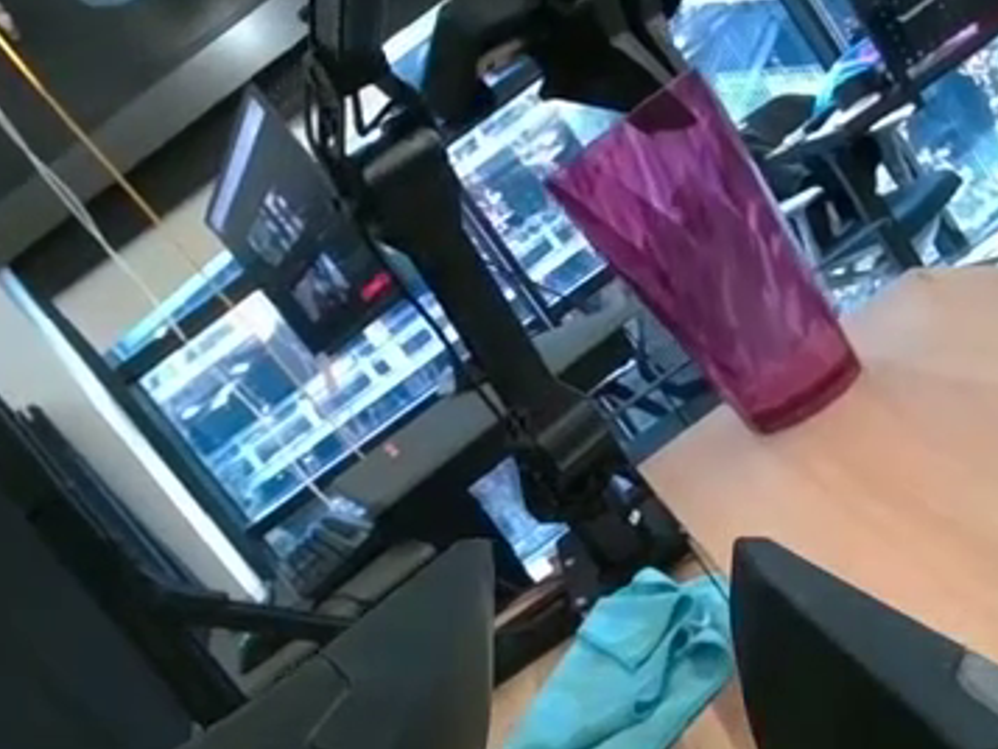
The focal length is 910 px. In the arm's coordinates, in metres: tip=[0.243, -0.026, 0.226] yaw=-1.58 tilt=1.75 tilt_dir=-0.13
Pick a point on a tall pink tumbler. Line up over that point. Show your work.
Tall pink tumbler: pixel (666, 197)
Going straight down, the gripper lands: below the image
Error right in the image ≈ 0.084 m
Error up in the image ≈ 0.325 m
Image right, in the arm's axes = (cos(yaw), sin(yaw)) = (cos(-1.58), sin(-1.58)) = (-0.009, -1.000)
Image up, in the arm's axes = (-sin(yaw), cos(yaw)) = (1.000, -0.009)
Move = error right × image right + error up × image up = 0.084 × (-0.009, -1.000) + 0.325 × (1.000, -0.009) = (0.324, -0.087) m
Target = tip + move = (0.243, -0.026) + (0.324, -0.087) = (0.567, -0.113) m
Length of the move = √(0.324² + (-0.087)²) = 0.335 m
Lined up to begin with (within 0.02 m)? 0.335 ≥ 0.02, so no
